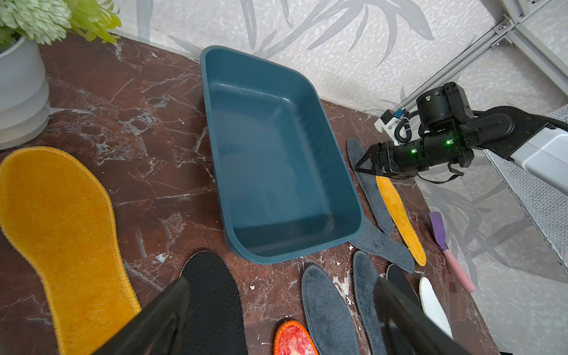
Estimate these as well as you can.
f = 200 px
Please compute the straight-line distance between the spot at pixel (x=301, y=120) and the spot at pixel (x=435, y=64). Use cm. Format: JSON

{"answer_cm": 50.7}

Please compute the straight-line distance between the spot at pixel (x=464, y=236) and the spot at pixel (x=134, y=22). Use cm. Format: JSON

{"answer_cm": 96.1}

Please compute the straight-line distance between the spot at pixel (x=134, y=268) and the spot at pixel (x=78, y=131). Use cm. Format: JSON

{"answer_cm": 18.1}

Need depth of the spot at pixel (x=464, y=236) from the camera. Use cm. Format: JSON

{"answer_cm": 60.4}

